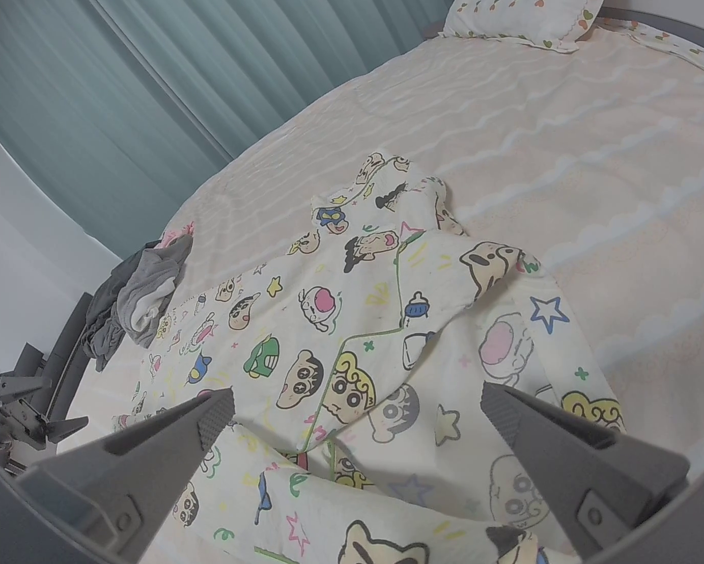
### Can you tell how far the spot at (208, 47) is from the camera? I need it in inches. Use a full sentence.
The estimated depth of the spot at (208, 47) from the camera is 38.0 inches.

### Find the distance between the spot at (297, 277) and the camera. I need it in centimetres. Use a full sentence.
The distance from the camera to the spot at (297, 277) is 28.3 centimetres.

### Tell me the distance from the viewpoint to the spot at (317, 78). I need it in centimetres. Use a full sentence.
The depth of the spot at (317, 78) is 117.2 centimetres.

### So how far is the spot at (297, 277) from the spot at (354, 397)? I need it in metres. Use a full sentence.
From the spot at (297, 277) to the spot at (354, 397) it is 0.152 metres.

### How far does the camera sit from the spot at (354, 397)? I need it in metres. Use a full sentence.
From the lens, the spot at (354, 397) is about 0.169 metres away.

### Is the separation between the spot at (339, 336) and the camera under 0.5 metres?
yes

